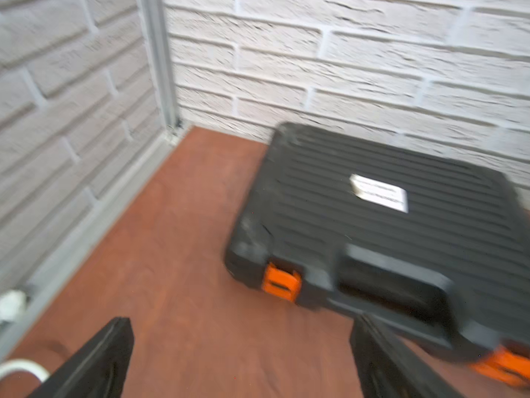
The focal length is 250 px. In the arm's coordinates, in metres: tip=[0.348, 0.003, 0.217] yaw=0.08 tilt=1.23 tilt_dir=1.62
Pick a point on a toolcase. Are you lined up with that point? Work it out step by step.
Toolcase: at (396, 234)
Where the gripper would land if it went straight down: (226, 390)
Gap right in the image ≈ 0.194 m
Gap up in the image ≈ 0.129 m
Image right, in the arm's axes = (cos(yaw), sin(yaw)) = (cos(0.08), sin(0.08)) = (0.997, 0.080)
Image up, in the arm's axes = (-sin(yaw), cos(yaw)) = (-0.080, 0.997)
Move = gap right × image right + gap up × image up = 0.194 × (0.997, 0.080) + 0.129 × (-0.080, 0.997) = (0.183, 0.144) m
Target = tip + move = (0.348, 0.003) + (0.183, 0.144) = (0.531, 0.147) m
Length of the move = √(0.183² + 0.144²) = 0.233 m
Lined up (within 0.02 m)? 0.233 ≥ 0.02, so no
